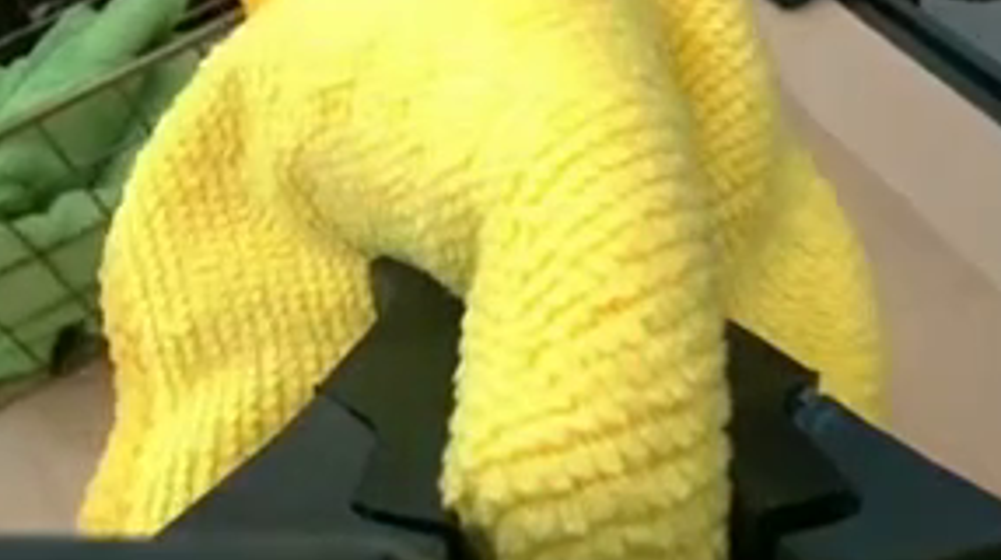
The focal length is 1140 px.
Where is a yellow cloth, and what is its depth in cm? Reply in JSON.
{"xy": [481, 110], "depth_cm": 9.0}
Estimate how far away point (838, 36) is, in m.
0.45
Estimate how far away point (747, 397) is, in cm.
7.3
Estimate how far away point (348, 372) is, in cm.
7.8
